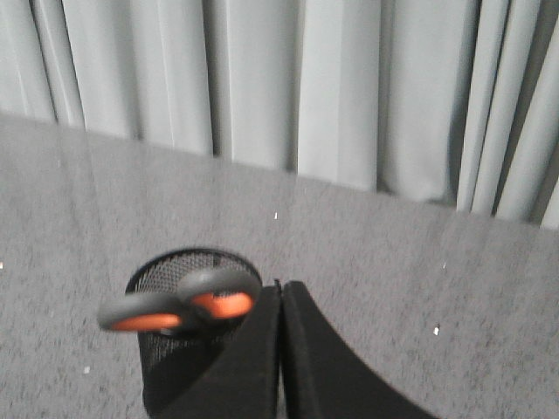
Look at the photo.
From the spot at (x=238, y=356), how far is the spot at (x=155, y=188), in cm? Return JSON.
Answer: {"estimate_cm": 57.7}
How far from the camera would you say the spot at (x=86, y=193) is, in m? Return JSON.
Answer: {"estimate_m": 0.602}
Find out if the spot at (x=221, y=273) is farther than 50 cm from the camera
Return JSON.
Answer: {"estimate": false}
